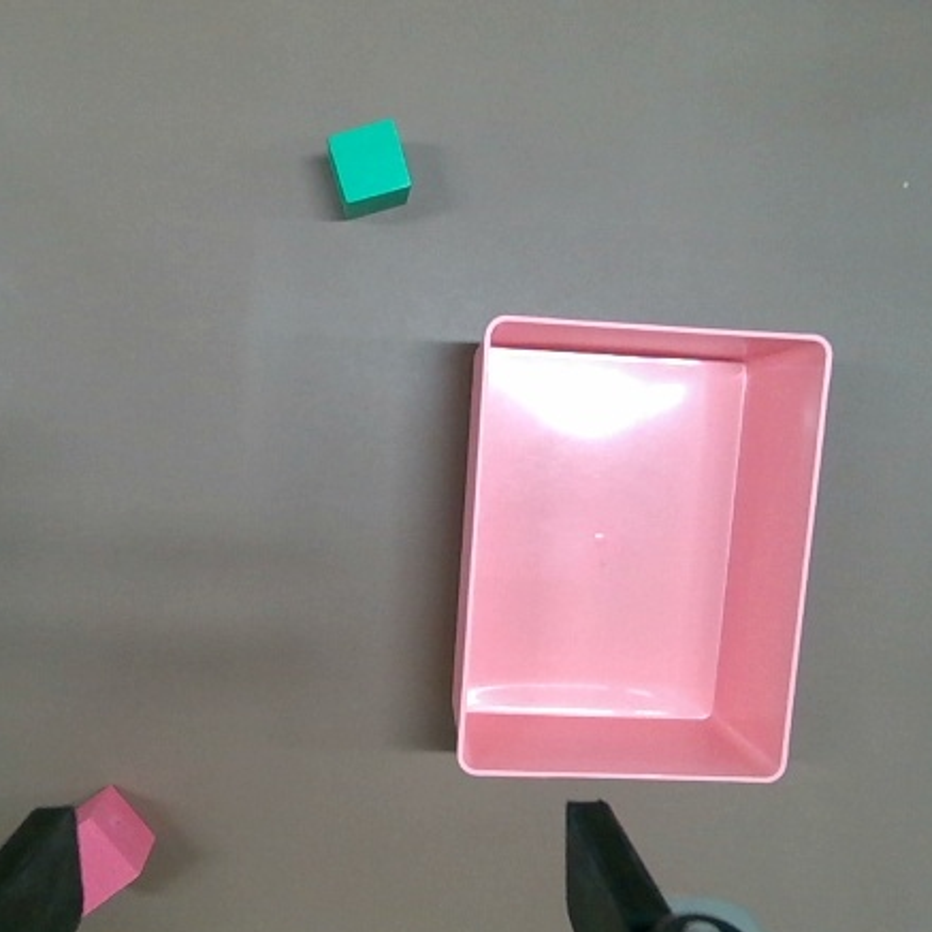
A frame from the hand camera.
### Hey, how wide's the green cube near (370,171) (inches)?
2.0 in

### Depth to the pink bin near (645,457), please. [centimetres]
66.6 cm

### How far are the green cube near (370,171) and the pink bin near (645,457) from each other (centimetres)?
30.8 cm

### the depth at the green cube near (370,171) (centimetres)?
58.3 cm

